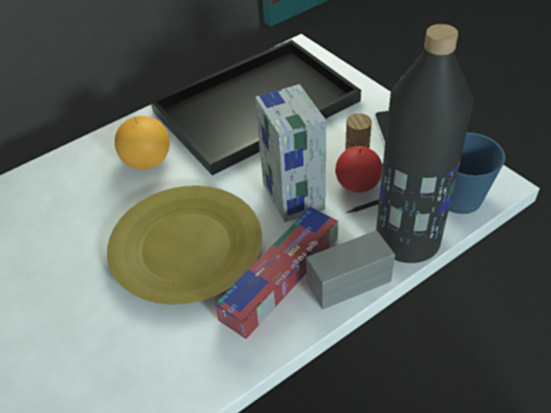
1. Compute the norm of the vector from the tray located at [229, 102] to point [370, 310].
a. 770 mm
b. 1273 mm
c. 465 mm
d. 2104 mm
c. 465 mm
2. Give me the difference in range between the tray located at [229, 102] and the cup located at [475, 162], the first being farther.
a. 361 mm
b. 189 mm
b. 189 mm
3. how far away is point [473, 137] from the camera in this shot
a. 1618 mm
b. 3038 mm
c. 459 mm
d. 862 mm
d. 862 mm
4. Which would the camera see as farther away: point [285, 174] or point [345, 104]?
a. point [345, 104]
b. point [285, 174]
a. point [345, 104]
